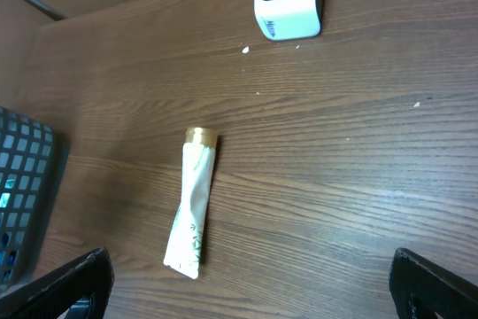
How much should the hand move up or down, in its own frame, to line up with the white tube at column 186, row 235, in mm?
Down 196 millimeters
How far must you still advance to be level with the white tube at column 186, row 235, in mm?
About 251 millimeters
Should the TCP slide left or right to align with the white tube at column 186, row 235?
Left
